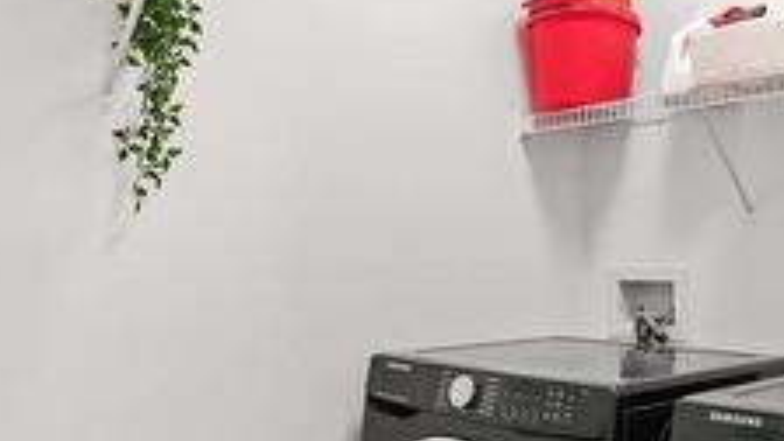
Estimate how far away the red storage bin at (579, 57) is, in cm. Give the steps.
Opposite edges: (519, 36), (641, 36)
Physical size ≈ 28.3 cm
Size in the image = 641 − 519 = 122 px
Focal length ≈ 940 px
Depth = focal length × physical size / size in the image = 940 × 28.3 / 122 = 218.0 cm
